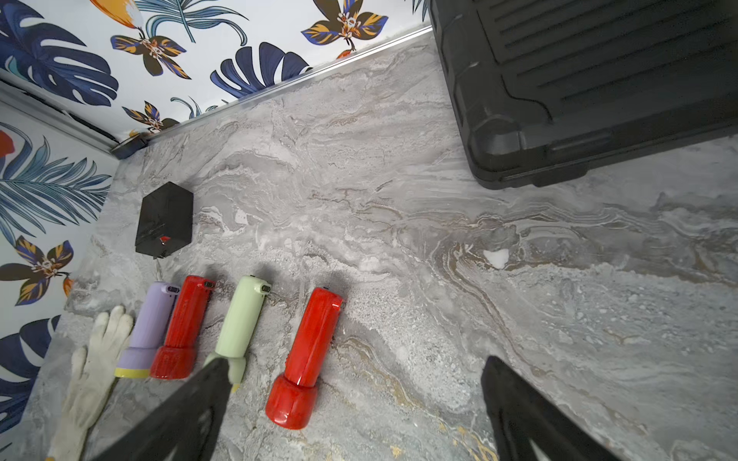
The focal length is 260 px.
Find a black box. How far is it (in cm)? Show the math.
Position in the image: (165, 218)
Edges: (160, 257), (172, 183)
Apparent span = sqrt((172 - 160)^2 + (257 - 183)^2) = 75 px
Real span ≈ 12.1 cm
Distance from the camera = focal length * real span / apparent span = 260 * 12.1 / 75 = 41.9 cm
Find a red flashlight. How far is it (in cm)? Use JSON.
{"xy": [293, 396], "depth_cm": 24.5}
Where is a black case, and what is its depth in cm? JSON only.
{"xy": [582, 83], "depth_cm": 19.2}
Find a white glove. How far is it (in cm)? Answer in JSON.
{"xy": [93, 377], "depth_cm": 41.7}
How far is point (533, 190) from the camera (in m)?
0.25
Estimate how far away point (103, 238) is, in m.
0.57
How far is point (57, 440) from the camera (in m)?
0.40
